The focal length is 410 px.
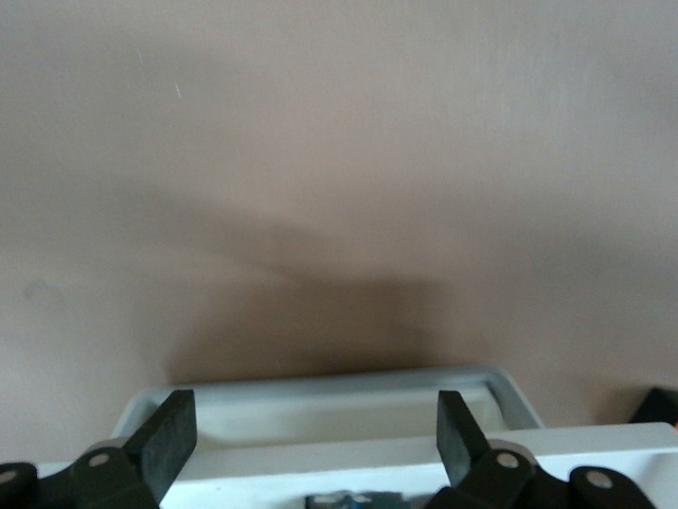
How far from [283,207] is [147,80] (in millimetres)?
104

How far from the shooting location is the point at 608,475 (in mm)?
96

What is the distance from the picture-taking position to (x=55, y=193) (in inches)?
9.97

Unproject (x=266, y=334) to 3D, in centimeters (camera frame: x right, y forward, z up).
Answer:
(-5.6, 30.2, -5.5)

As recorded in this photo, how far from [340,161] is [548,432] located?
186mm

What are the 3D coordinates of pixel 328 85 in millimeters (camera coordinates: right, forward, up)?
(-8, 232, 99)

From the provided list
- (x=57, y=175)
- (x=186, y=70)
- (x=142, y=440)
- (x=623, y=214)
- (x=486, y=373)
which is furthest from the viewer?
(x=486, y=373)

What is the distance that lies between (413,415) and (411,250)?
0.128m

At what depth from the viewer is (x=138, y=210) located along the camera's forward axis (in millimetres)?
259

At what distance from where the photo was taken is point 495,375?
30.6 cm

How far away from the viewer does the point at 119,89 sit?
0.754ft

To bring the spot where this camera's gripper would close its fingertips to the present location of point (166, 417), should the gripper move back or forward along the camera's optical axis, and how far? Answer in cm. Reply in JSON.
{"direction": "back", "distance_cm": 3.7}

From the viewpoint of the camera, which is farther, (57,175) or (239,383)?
(239,383)

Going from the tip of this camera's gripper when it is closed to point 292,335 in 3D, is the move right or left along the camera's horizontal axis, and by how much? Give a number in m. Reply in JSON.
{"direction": "left", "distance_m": 0.026}

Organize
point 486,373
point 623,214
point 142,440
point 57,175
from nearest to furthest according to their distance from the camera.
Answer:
point 142,440 < point 57,175 < point 623,214 < point 486,373

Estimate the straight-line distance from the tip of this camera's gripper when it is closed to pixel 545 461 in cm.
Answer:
11.5

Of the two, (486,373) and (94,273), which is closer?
(94,273)

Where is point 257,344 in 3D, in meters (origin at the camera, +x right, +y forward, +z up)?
(-0.063, 0.306, -0.063)

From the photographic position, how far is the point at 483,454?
11.2 centimetres

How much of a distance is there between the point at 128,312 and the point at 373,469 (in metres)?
0.202

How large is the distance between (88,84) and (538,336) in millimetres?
343

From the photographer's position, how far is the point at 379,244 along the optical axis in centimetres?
27.5

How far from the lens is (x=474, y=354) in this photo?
12.49 inches

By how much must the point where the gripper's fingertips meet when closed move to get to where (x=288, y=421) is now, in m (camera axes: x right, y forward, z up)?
(-0.030, 0.144, -0.060)

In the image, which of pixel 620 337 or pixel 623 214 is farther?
pixel 620 337

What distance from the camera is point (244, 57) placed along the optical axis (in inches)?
8.86

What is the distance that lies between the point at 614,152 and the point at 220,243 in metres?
0.258
